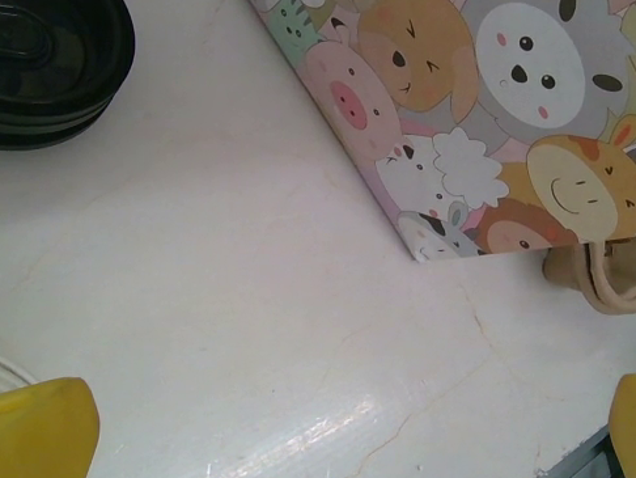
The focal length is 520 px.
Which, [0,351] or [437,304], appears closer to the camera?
[0,351]

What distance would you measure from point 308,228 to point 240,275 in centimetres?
4.8

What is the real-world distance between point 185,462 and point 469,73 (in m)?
0.218

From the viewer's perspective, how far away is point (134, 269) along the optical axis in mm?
247

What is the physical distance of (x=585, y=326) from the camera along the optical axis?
1.306ft

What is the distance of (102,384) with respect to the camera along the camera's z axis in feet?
0.777

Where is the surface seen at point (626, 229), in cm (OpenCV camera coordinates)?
(12.2, -0.4, 19.6)

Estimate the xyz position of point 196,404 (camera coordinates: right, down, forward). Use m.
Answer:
(-0.058, 0.079, 0.255)

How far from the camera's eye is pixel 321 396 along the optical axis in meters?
0.286

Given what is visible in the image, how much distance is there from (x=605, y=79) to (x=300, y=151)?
0.167 metres

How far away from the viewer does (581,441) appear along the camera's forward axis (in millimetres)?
382

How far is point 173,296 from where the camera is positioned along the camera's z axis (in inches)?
10.04

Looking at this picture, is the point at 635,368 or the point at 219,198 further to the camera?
the point at 635,368

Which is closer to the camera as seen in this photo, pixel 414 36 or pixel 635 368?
pixel 414 36

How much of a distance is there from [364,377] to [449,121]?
15.4cm

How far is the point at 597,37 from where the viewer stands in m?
0.161

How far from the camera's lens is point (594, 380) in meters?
0.397

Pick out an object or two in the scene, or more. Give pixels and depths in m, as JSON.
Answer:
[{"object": "bag", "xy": [539, 55], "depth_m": 0.179}, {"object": "pulp cup carrier", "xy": [618, 271], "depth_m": 0.380}]
